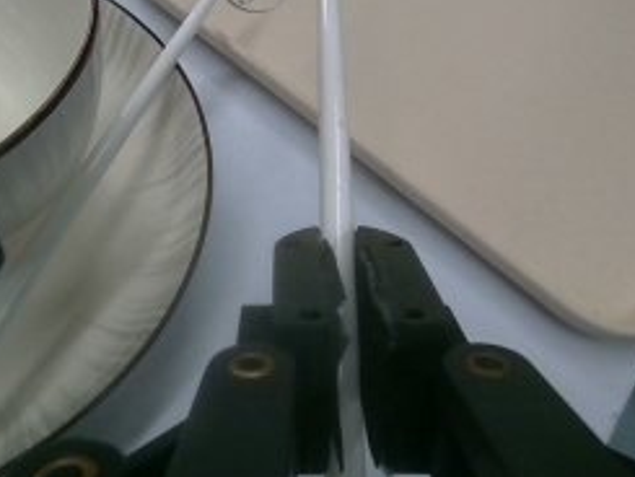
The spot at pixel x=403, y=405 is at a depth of 78 mm.
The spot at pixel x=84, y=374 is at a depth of 140 mm.
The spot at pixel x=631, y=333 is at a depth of 198 mm.
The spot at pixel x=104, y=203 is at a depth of 175 mm.
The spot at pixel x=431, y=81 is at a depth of 244 mm.
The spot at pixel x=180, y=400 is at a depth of 160 mm.
